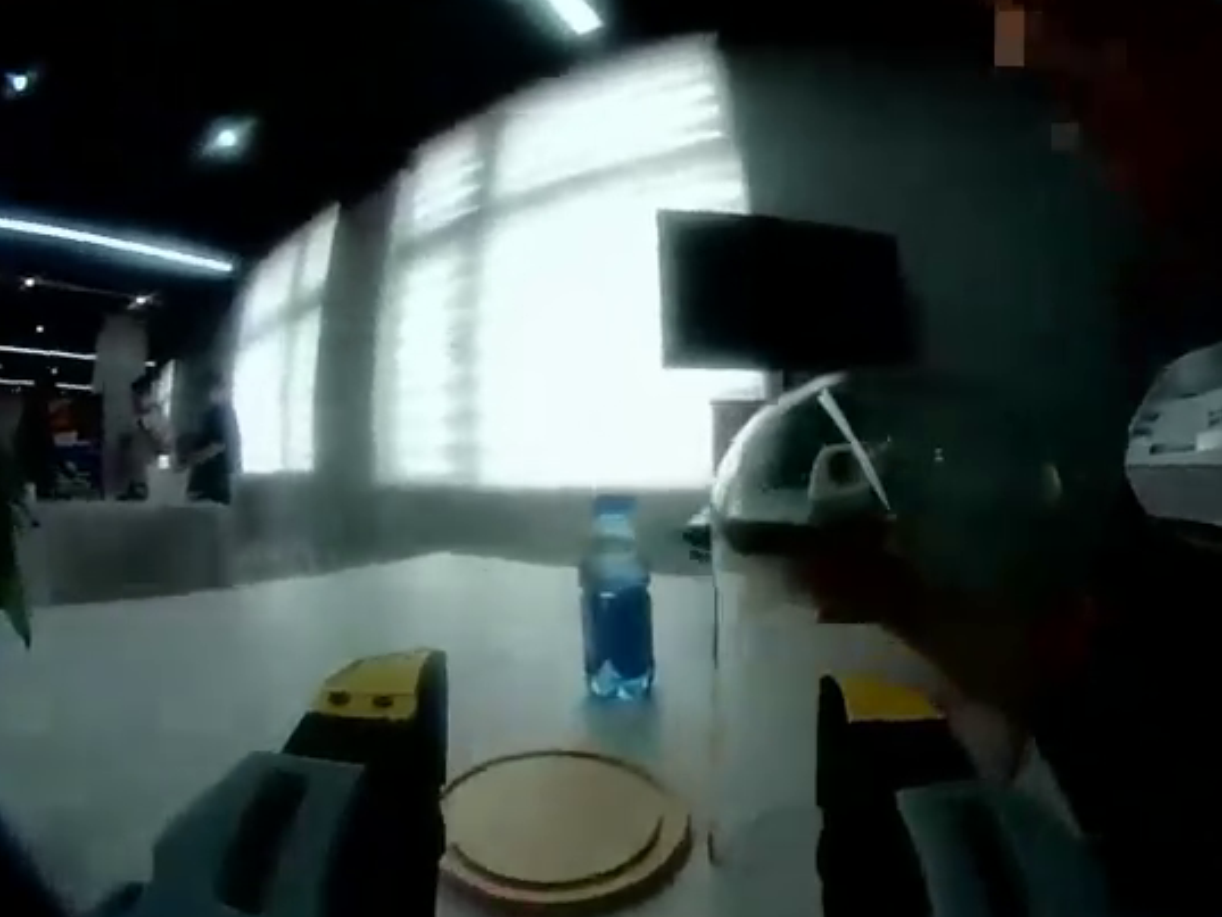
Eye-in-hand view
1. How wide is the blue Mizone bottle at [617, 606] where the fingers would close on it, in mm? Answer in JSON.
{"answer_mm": 66}
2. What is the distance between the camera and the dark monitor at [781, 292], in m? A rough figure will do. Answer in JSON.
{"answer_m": 1.02}
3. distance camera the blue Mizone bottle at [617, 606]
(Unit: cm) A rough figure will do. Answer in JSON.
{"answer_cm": 44}
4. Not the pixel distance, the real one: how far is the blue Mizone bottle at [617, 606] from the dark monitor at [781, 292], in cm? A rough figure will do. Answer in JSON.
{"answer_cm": 85}
